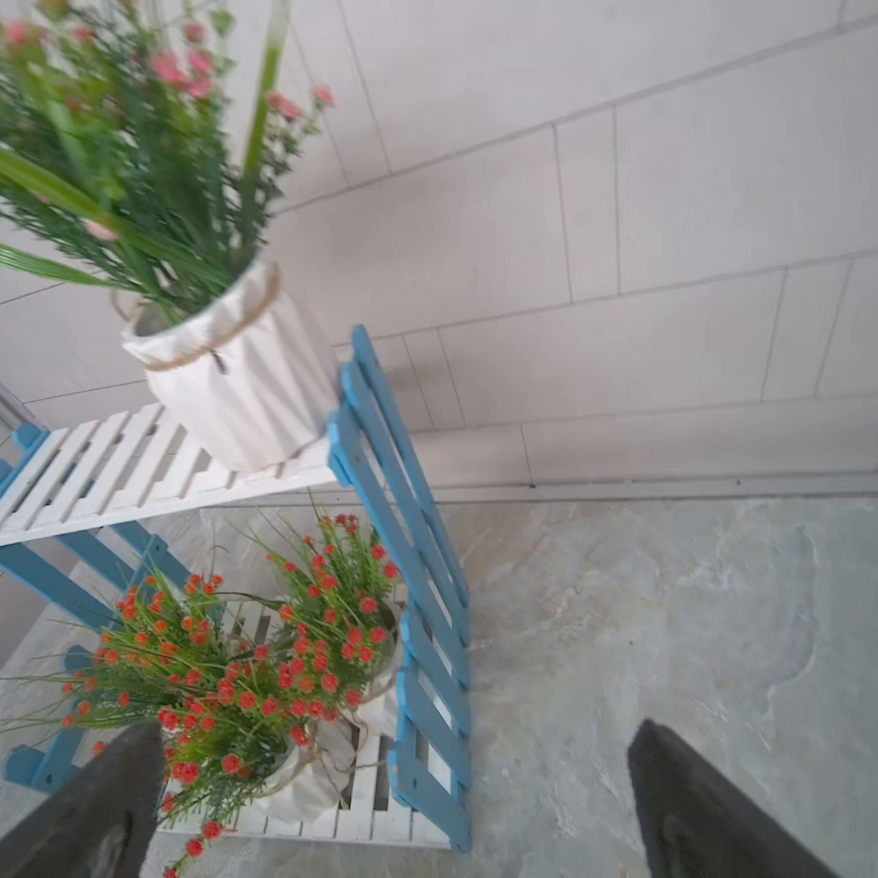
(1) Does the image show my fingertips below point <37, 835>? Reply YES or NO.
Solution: NO
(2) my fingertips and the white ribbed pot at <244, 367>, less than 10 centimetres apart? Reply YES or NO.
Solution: NO
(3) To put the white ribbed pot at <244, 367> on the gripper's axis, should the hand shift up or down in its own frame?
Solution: up
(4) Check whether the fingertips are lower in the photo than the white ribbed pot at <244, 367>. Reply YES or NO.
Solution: YES
